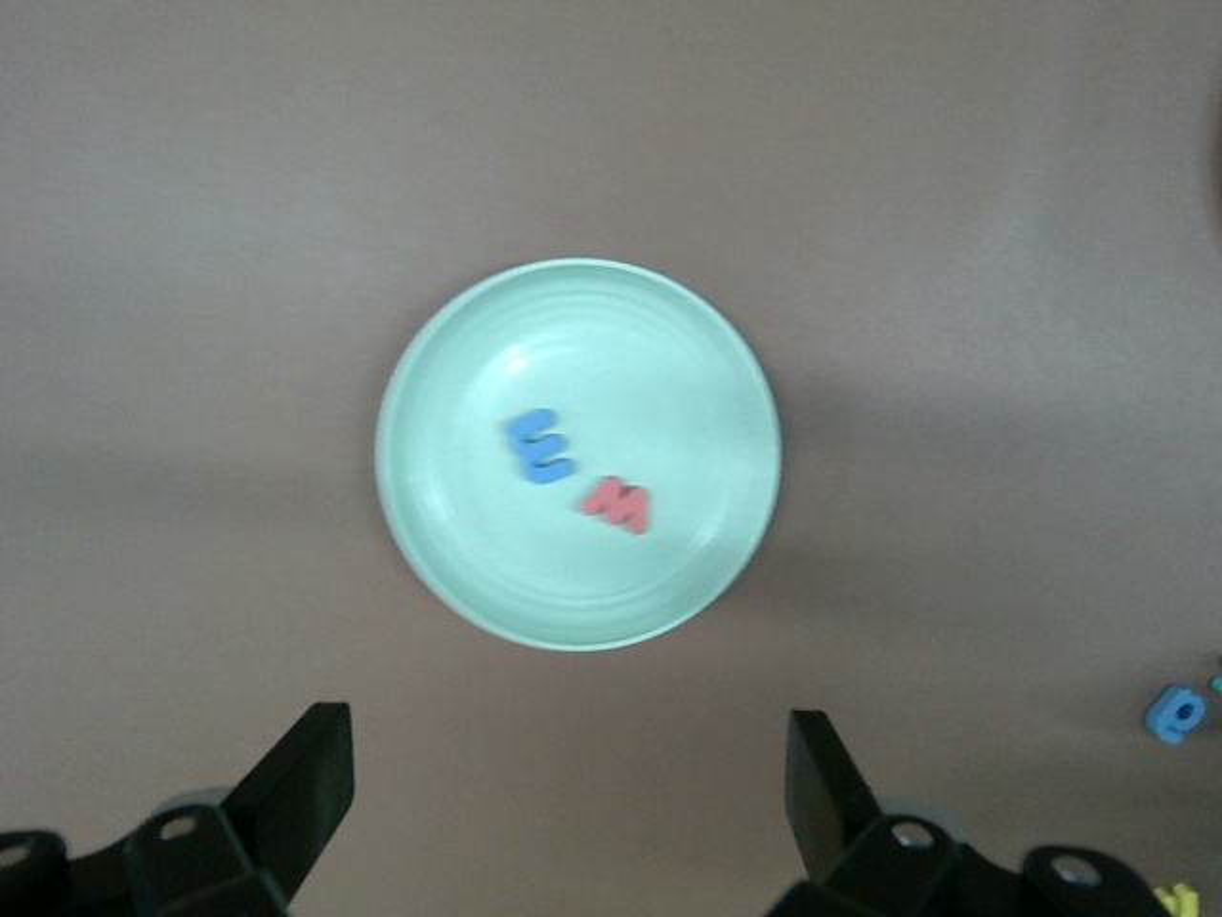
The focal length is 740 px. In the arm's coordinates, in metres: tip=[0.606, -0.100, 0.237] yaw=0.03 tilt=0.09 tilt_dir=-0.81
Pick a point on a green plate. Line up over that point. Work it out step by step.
Green plate: at (652, 392)
Spot straight below the gripper: (570, 514)
Gap right in the image ≈ 0.044 m
Gap up in the image ≈ 0.064 m
Image right, in the arm's axes = (cos(yaw), sin(yaw)) = (cos(0.03), sin(0.03)) = (1.000, 0.030)
Image up, in the arm's axes = (-sin(yaw), cos(yaw)) = (-0.030, 1.000)
Move = gap right × image right + gap up × image up = 0.044 × (1.000, 0.030) + 0.064 × (-0.030, 1.000) = (0.042, 0.065) m
New position = tip + move = (0.606, -0.100) + (0.042, 0.065) = (0.648, -0.035) m
Distance to move = √(0.042² + 0.065²) = 0.077 m
Already lined up (within 0.02 m)? 0.077 ≥ 0.02, so no
